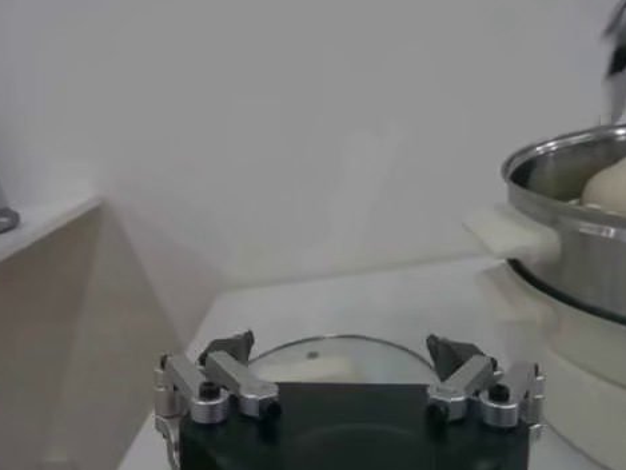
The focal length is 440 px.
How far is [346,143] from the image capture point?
2.169ft

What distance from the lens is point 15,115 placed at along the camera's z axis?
708 mm

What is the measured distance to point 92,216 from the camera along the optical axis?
755 mm

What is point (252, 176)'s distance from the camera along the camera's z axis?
69.6 centimetres

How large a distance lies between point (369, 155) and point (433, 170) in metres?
0.100

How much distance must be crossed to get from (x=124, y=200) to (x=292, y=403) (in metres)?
0.670

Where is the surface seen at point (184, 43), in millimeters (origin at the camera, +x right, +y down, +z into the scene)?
(-186, -277, 639)

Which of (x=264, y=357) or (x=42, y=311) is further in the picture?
(x=42, y=311)

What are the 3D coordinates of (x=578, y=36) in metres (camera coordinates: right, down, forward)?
(0.358, -0.267, 0.576)

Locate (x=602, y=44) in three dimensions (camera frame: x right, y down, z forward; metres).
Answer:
(0.392, -0.257, 0.576)

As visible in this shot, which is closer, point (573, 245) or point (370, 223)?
point (573, 245)

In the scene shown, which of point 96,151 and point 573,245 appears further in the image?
point 96,151

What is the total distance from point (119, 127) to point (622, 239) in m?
0.680

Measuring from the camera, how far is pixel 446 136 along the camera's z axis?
64.0 cm

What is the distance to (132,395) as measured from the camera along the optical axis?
0.885 metres

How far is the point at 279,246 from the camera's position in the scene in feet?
2.402

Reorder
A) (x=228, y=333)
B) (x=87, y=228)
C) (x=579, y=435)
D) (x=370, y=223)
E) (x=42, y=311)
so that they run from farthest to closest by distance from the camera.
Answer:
(x=42, y=311)
(x=87, y=228)
(x=370, y=223)
(x=228, y=333)
(x=579, y=435)

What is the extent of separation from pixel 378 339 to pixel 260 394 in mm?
414

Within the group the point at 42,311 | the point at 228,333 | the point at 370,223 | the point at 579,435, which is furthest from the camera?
the point at 42,311

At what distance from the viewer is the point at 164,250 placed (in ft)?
2.498

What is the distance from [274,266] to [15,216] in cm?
37.8

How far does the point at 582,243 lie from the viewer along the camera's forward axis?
0.892 ft

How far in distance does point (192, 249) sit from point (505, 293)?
54.1cm
